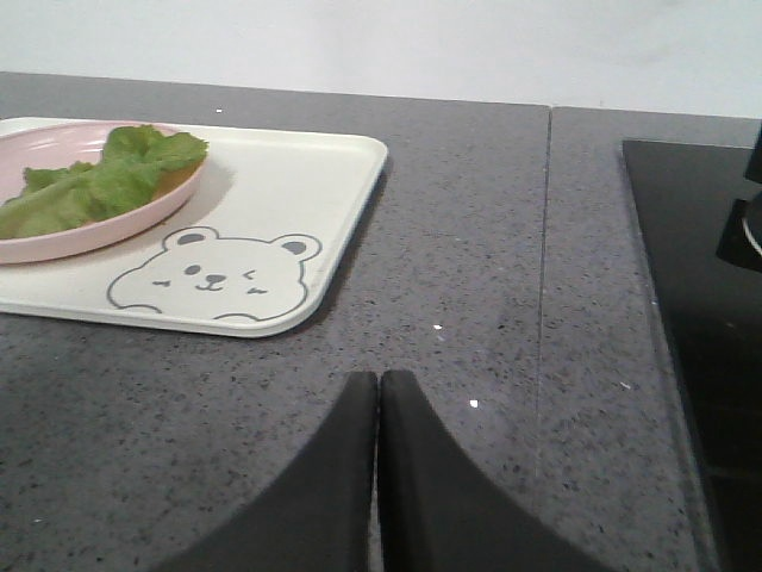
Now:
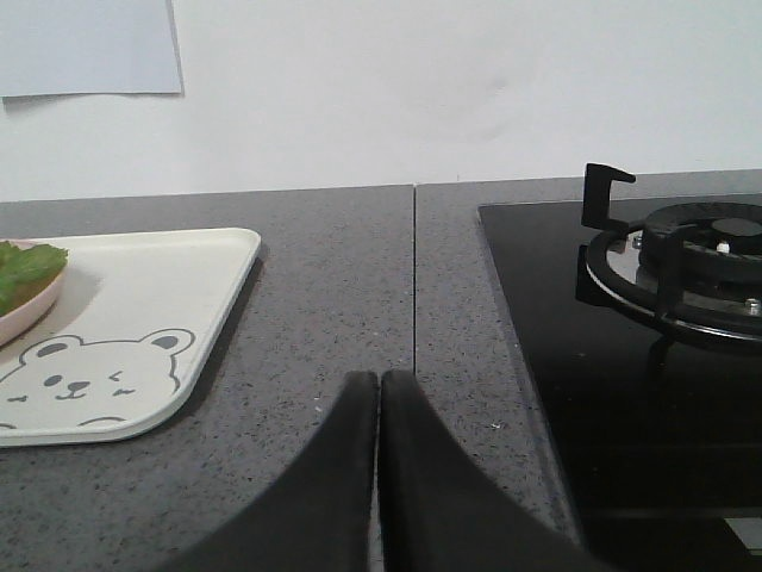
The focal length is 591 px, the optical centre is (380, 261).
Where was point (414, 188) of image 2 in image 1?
[551, 111]
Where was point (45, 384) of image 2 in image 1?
[186, 272]
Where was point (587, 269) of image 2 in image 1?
[744, 229]
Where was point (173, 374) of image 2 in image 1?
[302, 281]
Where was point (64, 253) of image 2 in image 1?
[204, 144]
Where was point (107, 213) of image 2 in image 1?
[238, 105]
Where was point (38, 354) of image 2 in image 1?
[179, 242]
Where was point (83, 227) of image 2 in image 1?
[216, 117]
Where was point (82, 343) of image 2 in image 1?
[218, 237]
